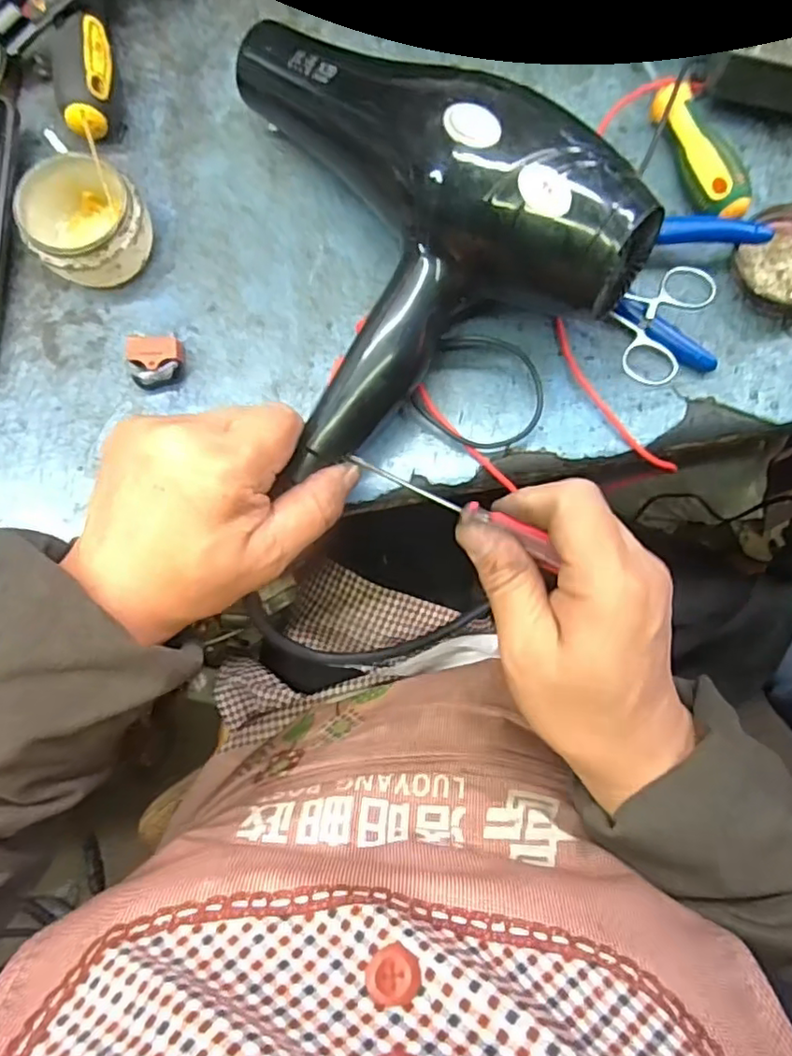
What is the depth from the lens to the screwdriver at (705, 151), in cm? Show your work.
Edges: (667, 81), (733, 218)
True size parallel to the image plane ≈ 8.6 cm
Apparent size = √((733 - 667)² + (218 - 81)²) = 152 px
Focal length ≈ 610 px
Depth = focal length × true size / apparent size = 610 × 8.6 / 152 = 34.5 cm
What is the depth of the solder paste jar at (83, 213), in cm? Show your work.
Edges: (14, 221), (152, 221)
True size parallel to the image plane ≈ 7.5 cm
Apparent size = 152 - 14 = 138 px
Depth = focal length × true size / apparent size = 610 × 7.5 / 138 = 33.2 cm
